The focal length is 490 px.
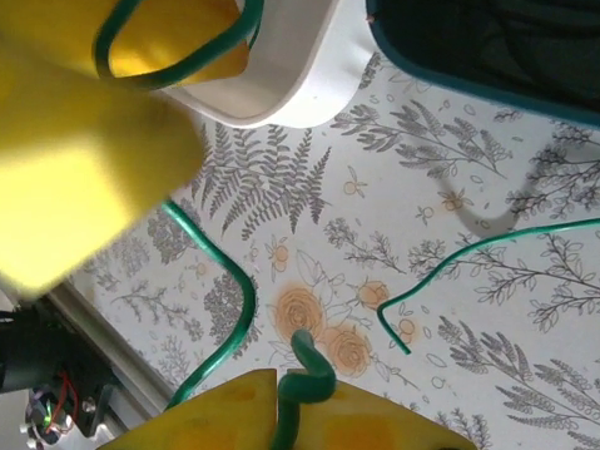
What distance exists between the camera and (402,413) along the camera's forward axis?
7.4 centimetres

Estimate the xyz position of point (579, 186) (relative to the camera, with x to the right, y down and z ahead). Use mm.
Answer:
(127, -18, 227)

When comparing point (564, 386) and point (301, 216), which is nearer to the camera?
point (564, 386)

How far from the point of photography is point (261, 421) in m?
0.07

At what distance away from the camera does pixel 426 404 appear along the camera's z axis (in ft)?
0.87

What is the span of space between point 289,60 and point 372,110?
77mm

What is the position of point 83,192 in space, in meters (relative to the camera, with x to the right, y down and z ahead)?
(-0.028, -0.004, 0.062)

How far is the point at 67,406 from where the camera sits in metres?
0.47

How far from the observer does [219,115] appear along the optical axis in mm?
278

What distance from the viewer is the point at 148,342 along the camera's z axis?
41.5cm

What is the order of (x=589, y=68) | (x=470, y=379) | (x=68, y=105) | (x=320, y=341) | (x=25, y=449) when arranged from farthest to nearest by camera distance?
(x=25, y=449) > (x=320, y=341) > (x=470, y=379) > (x=589, y=68) > (x=68, y=105)

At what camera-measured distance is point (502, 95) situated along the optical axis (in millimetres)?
184

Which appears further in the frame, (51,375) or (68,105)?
(51,375)

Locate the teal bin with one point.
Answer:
[434, 47]

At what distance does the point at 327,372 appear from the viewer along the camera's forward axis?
82 mm

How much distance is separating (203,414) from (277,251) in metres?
0.26

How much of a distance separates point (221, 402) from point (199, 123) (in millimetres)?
335

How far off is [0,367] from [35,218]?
0.45m
